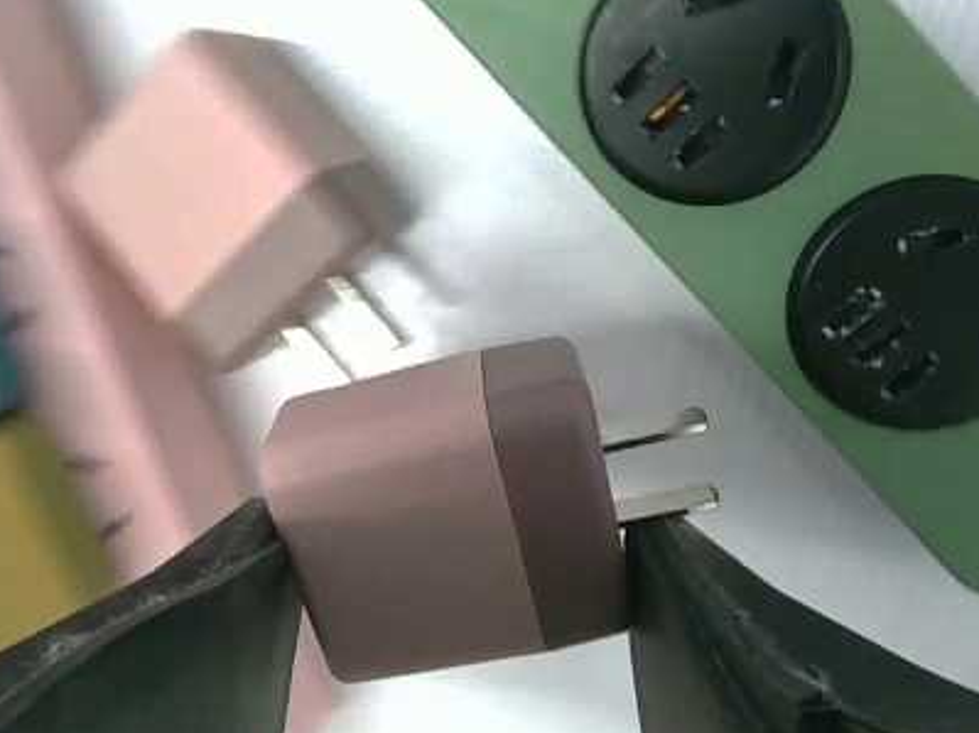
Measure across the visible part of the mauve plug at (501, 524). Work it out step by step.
Real size ≈ 4.1 cm
Opposite edges: (460, 357), (534, 652)
Size in the image = √((534 - 460)² + (652 - 357)²) = 304 px
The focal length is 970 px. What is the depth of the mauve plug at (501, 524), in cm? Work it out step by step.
Distance from the camera = focal length × real size / size in the image = 970 × 4.1 / 304 = 13.1 cm
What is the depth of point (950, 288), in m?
0.134
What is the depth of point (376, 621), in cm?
13.1
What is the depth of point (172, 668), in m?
0.084
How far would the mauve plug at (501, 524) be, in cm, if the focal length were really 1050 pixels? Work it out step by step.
Distance from the camera = focal length × real size / size in the image = 1050 × 4.1 / 304 = 14.2 cm
